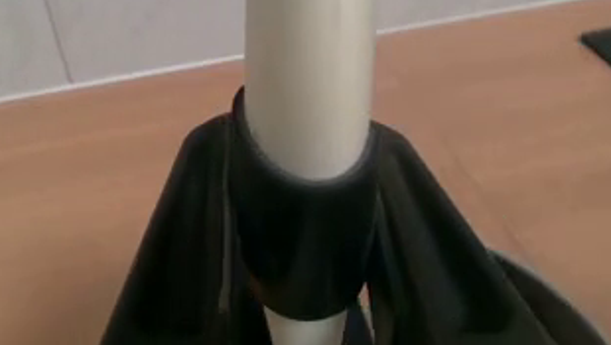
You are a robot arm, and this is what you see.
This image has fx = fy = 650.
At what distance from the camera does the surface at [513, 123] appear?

About 583 mm from the camera.

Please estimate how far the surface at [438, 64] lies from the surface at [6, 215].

I'd say 429 mm.

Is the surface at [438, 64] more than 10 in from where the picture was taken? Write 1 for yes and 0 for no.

1

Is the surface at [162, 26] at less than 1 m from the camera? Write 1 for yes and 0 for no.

1

